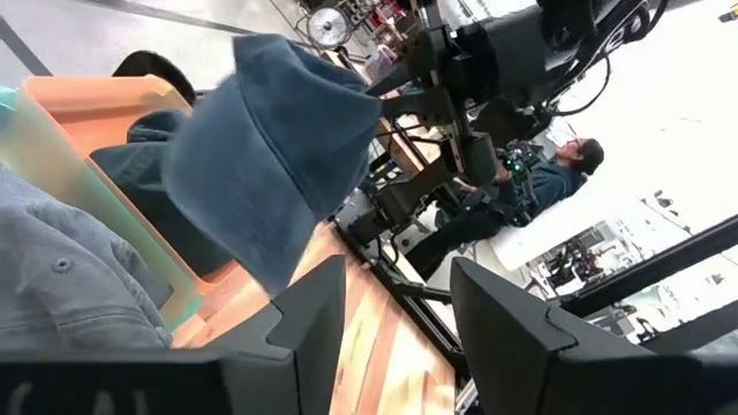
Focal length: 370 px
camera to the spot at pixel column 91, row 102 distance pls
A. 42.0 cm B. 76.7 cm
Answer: A
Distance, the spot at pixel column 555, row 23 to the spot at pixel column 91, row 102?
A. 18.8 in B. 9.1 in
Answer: A
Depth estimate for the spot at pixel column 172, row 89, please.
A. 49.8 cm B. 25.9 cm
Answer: A
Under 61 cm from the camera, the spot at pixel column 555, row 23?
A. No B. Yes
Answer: B
